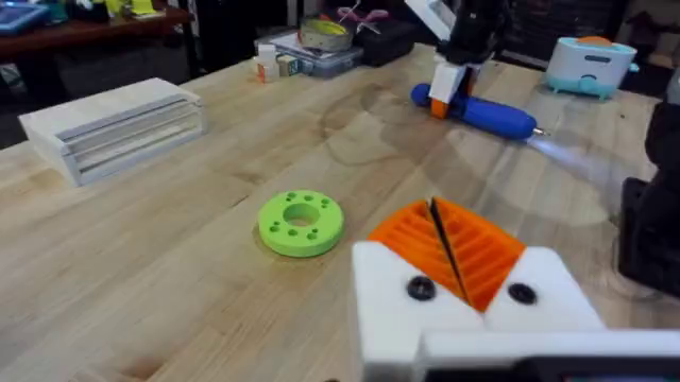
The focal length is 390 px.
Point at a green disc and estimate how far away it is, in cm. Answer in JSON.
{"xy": [301, 218], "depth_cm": 41.8}
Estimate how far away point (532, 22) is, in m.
1.524
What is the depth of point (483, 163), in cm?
53.7
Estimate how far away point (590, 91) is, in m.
0.731
